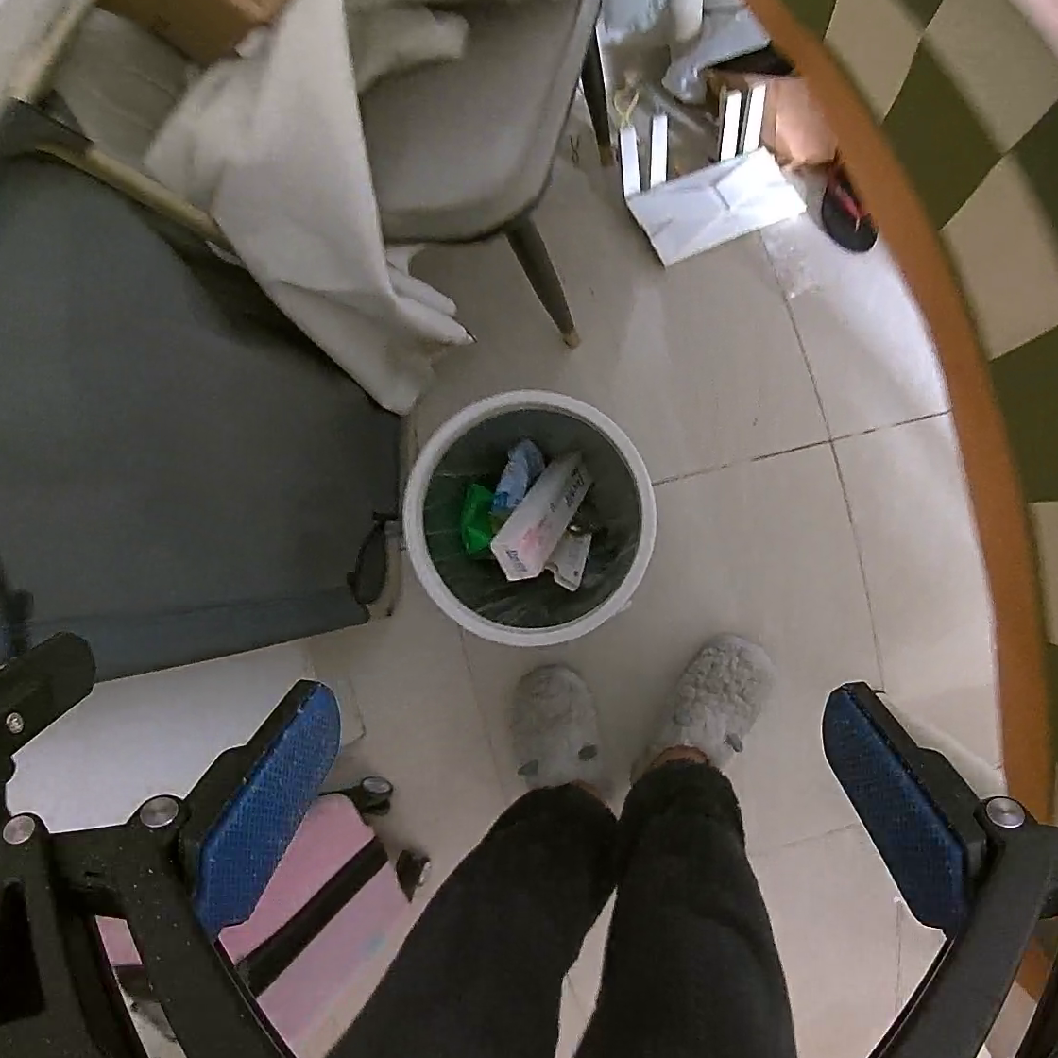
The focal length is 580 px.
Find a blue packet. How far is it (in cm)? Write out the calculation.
Location: (523, 464)
Edges: (491, 512), (536, 445)
Apparent span = √((536 - 491)² + (512 - 445)²) = 81 px
Physical span ≈ 9.1 cm
Depth = focal length · physical span / apparent span = 580 · 9.1 / 81 = 65.2 cm
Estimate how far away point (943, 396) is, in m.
0.73
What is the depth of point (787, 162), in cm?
74.6
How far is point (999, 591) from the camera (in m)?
0.25
